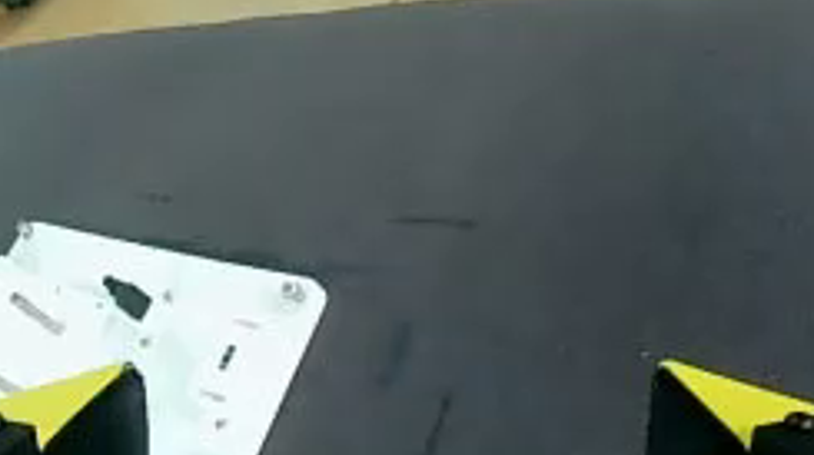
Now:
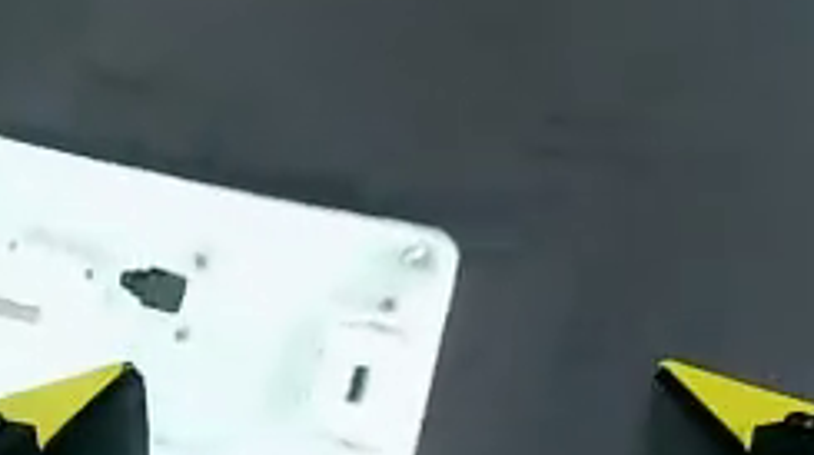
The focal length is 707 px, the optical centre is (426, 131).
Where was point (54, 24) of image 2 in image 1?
[124, 162]
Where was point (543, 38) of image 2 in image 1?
[422, 157]
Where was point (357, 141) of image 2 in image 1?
[290, 228]
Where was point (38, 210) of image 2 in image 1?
[88, 274]
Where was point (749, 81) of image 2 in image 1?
[565, 172]
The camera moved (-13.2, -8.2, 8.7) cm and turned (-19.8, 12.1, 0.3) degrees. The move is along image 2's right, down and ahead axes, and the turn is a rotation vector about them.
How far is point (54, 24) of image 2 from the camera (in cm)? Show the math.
Same point in image 1: (124, 162)
Lens distortion: too large to triangulate
Depth by eye: about 34.2 cm
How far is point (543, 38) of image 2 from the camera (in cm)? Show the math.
Same point in image 1: (422, 157)
Lens distortion: small
Corrected for the turn = (422, 157) rotated by (19.8, -12.1, -0.3) degrees = (264, -98)
Shift in x = 264 - 543 = -279 px
Pixels from centre = 264 - 426 = -162 px
Depth = (focal length * move right - pixels from centre * move ahead) / shift = (707 * (-13.2) - (-162) * 8.7) / (-279) = (-9332.4 - (-1409.4)) / (-279) = -7923 / (-279) = 28.4 cm
